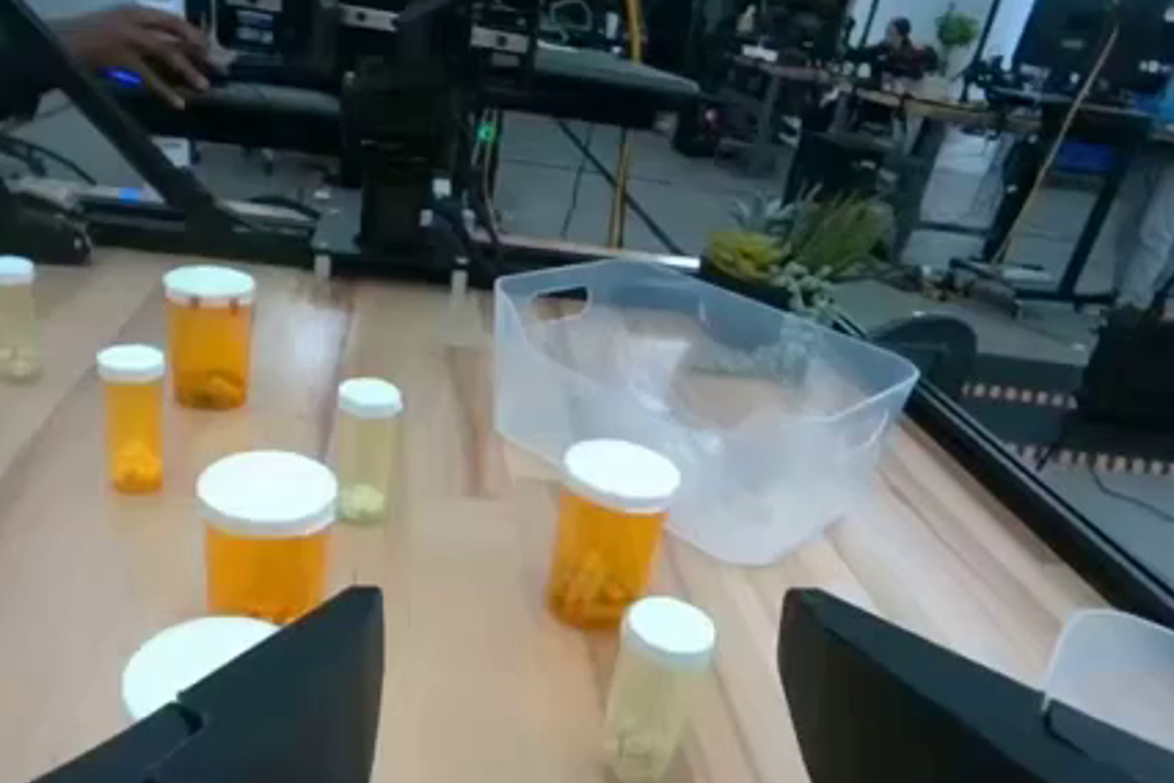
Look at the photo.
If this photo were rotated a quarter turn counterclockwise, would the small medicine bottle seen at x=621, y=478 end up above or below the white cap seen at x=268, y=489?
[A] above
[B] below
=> A
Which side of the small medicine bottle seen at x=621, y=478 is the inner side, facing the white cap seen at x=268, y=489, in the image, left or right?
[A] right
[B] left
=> B
